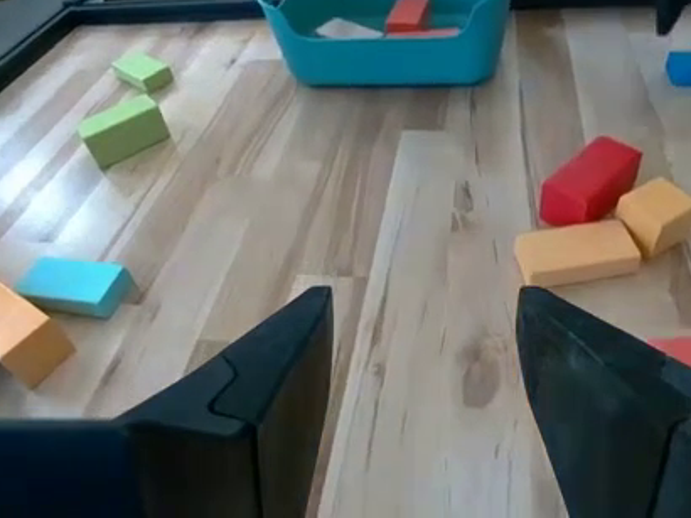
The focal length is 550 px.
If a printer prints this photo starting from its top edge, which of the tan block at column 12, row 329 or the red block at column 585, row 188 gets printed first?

the red block

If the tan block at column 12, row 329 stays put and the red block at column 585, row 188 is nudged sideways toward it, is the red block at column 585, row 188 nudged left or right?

left

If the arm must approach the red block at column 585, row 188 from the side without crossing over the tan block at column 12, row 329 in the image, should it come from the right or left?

right

